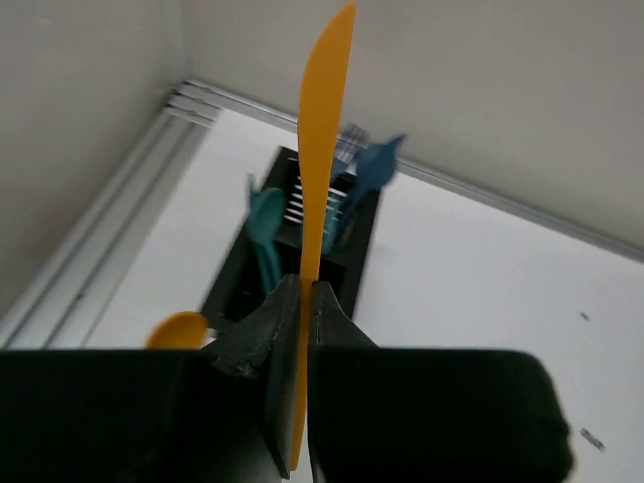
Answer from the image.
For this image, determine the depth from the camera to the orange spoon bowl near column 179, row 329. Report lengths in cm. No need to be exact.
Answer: About 23 centimeters.
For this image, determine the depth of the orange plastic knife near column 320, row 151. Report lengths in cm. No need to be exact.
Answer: About 13 centimeters.
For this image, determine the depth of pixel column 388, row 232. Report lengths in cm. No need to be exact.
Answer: About 52 centimeters.
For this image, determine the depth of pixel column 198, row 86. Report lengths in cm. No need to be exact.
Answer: About 60 centimeters.
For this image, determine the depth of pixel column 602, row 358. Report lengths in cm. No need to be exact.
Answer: About 51 centimeters.
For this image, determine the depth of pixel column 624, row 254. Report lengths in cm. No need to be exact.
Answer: About 66 centimeters.
